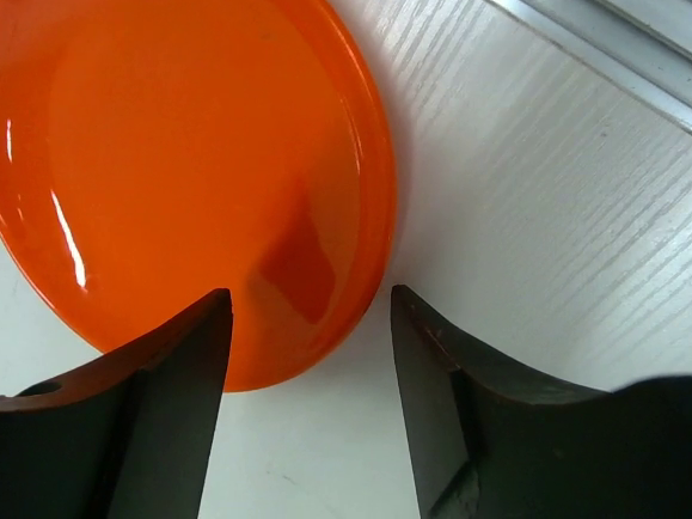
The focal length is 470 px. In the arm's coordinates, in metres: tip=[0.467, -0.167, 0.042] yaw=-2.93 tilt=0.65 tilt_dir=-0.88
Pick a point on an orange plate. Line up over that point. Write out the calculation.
Orange plate: at (170, 148)
Spot straight below the gripper: (314, 292)
Offset right in the image ≈ -0.048 m
Offset up in the image ≈ 0.045 m
Image right, in the arm's axes = (cos(yaw), sin(yaw)) = (cos(-2.93), sin(-2.93)) = (-0.978, -0.210)
Image up, in the arm's axes = (-sin(yaw), cos(yaw)) = (0.210, -0.978)
Move = offset right × image right + offset up × image up = -0.048 × (-0.978, -0.210) + 0.045 × (0.210, -0.978) = (0.056, -0.034) m
New position = tip + move = (0.467, -0.167) + (0.056, -0.034) = (0.523, -0.201) m
Length of the move = √(0.056² + (-0.034)²) = 0.066 m
Lined up before moving (within 0.02 m)? 0.066 ≥ 0.02, so no
